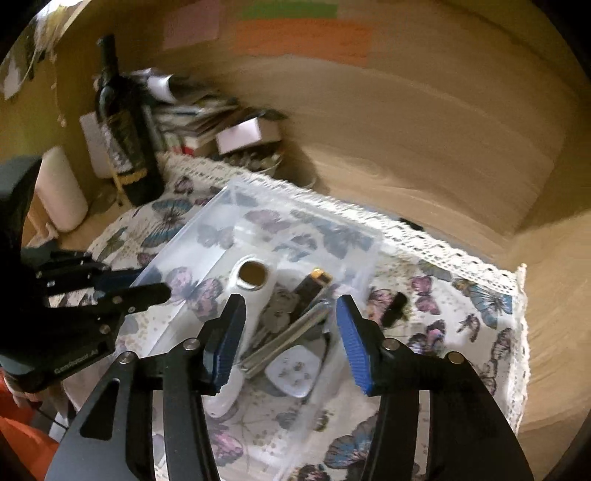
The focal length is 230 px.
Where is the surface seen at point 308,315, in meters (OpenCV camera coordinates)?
(0.017, 0.063, 0.198)

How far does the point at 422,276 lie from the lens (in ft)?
0.811

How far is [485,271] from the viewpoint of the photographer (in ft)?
0.766

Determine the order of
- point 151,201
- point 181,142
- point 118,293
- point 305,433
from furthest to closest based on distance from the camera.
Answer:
point 151,201
point 181,142
point 305,433
point 118,293

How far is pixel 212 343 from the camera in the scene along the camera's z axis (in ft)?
0.252

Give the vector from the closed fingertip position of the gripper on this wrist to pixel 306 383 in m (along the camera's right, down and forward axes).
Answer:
(0.011, 0.066, 0.018)

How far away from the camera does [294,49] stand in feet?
0.751

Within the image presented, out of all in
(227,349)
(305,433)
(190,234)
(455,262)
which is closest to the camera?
(227,349)

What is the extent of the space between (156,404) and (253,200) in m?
0.228

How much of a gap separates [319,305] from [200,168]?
0.833ft

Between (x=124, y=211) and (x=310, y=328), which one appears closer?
(x=310, y=328)

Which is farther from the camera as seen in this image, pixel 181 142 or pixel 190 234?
pixel 181 142

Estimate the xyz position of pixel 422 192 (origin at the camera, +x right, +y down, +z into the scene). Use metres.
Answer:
(0.202, -0.081, 0.300)

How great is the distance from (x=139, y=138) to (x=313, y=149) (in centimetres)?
27.1

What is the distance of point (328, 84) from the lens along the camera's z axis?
254mm

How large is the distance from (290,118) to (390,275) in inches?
10.48

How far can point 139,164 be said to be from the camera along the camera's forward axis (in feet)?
0.892

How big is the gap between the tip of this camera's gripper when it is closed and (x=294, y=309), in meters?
0.077

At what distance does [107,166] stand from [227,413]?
0.458 metres

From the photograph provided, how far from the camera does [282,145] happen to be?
0.349m

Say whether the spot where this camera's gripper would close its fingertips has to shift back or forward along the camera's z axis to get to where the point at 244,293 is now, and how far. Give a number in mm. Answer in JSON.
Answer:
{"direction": "forward", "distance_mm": 58}

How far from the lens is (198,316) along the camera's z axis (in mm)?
206

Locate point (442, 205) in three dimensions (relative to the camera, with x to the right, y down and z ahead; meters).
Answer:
(0.238, -0.063, 0.294)

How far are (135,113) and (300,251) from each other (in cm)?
30.3

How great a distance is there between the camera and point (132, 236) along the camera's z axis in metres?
0.264

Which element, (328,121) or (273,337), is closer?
(273,337)

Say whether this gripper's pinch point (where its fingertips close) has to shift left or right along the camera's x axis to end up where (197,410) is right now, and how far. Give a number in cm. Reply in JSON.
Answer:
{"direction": "left", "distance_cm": 2.7}
